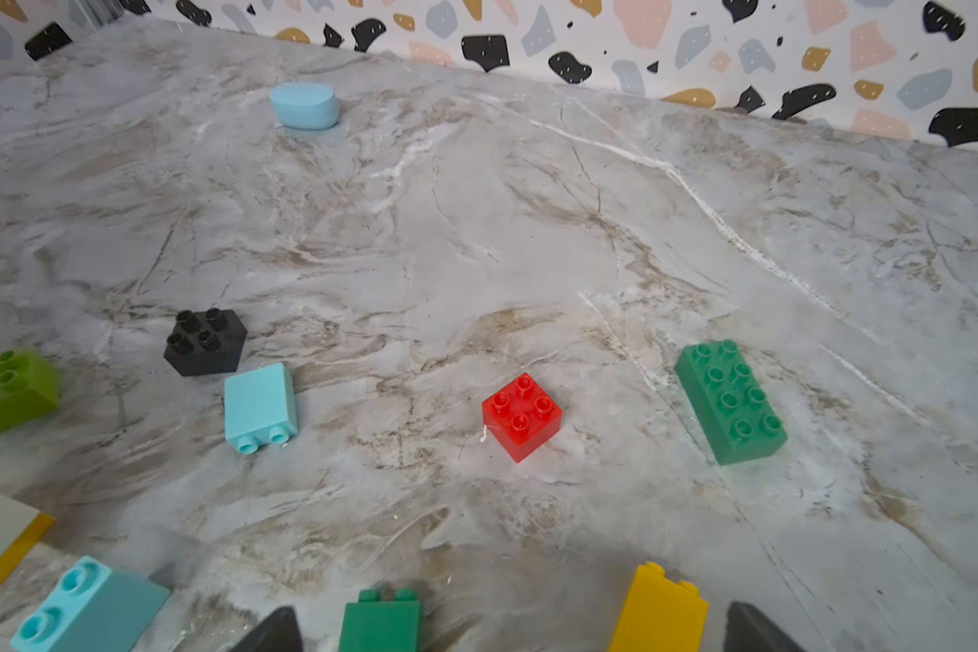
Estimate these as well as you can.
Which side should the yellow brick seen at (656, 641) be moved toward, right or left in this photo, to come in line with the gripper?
left
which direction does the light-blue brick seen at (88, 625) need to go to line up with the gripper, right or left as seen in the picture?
right
